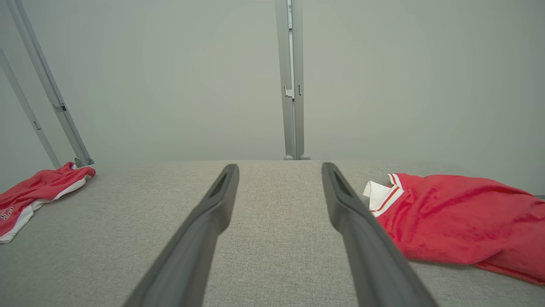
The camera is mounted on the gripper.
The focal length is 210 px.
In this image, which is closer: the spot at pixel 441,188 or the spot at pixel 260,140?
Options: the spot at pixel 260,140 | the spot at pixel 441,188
the spot at pixel 441,188
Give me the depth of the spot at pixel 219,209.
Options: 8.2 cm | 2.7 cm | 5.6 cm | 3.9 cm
8.2 cm
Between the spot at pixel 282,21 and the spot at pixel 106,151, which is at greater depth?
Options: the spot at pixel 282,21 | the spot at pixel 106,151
the spot at pixel 106,151
